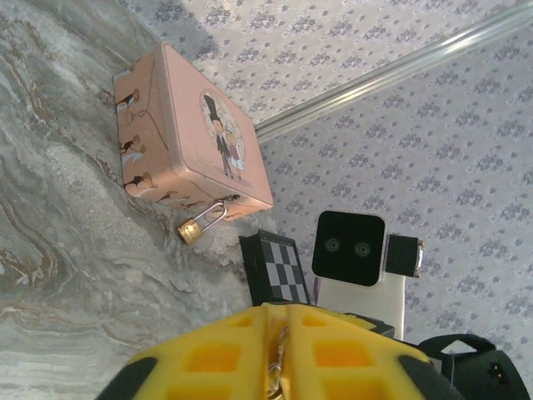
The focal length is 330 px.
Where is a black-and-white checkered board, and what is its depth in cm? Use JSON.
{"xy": [286, 277], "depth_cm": 61.3}
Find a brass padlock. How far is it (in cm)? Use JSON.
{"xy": [189, 229], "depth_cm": 42.8}
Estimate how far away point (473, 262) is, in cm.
66.5
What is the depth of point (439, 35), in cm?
76.1
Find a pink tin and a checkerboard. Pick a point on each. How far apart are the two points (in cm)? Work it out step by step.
Pink tin: at (191, 154), depth ≈ 36.5 cm
Checkerboard: at (272, 266), depth ≈ 57.7 cm
Gap in the image plane ≈ 19.0 cm
Depth gap = 57.7 - 36.5 = 21.2 cm
Total distance = sqrt(gap in the image plane^2 + depth gap^2) = sqrt(19.0^2 + 21.2^2) = 28.5 cm
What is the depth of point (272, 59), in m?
0.723
